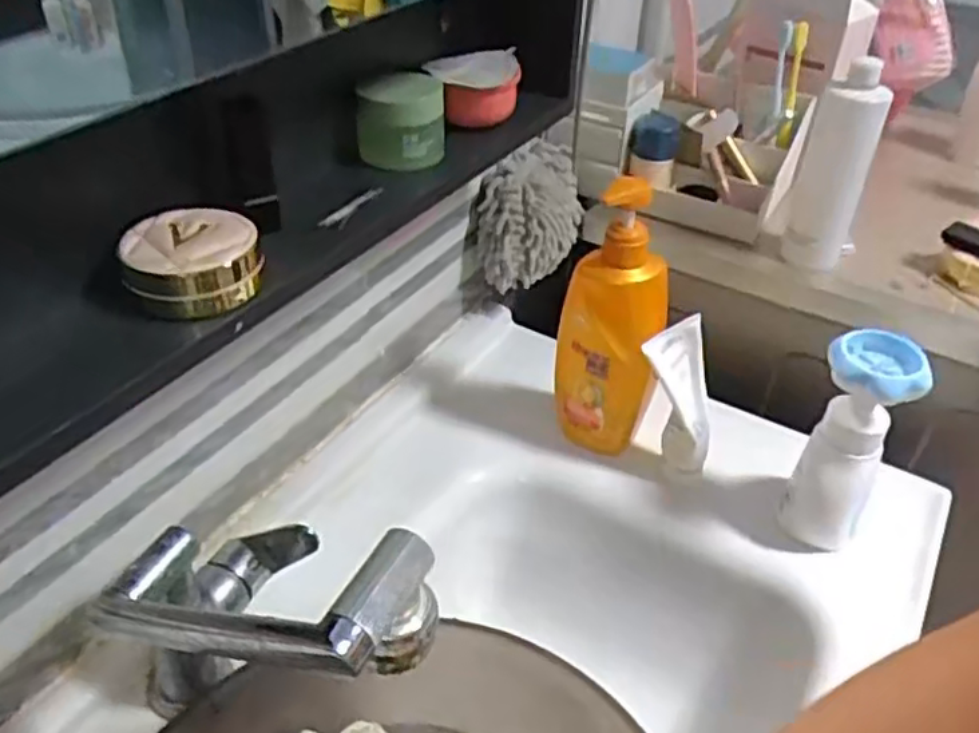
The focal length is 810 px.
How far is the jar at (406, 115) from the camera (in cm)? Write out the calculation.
Opposite edges: (400, 71), (400, 171)
Physical size: about 7.3 cm
Size in pixels = 171 - 71 = 100 px
Distance from the camera = focal length * physical size / size in pixels = 810 * 7.3 / 100 = 59.1 cm
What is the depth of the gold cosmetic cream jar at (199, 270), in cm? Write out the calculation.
Opposite edges: (117, 258), (264, 258)
Physical size: about 8.2 cm
Size in pixels = 264 - 117 = 147 px
Distance from the camera = focal length * physical size / size in pixels = 810 * 8.2 / 147 = 45.2 cm
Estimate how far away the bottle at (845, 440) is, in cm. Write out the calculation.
Opposite edges: (891, 331), (819, 549)
Physical size: about 18.6 cm
Size in pixels = sqrt((891 - 819)^2 + (549 - 331)^2) = 230 px
Distance from the camera = focal length * physical size / size in pixels = 810 * 18.6 / 230 = 65.5 cm
